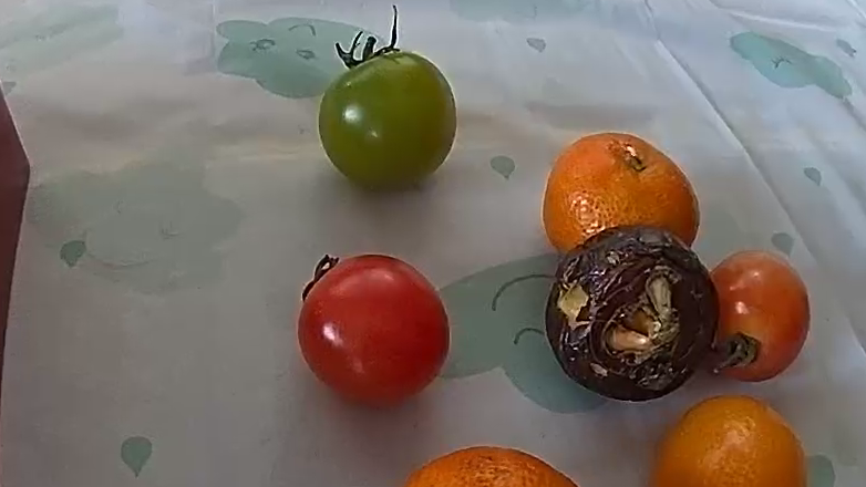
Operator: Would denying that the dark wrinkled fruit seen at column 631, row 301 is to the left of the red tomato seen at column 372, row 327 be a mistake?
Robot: no
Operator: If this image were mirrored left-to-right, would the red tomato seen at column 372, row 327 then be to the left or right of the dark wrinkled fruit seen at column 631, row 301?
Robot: right
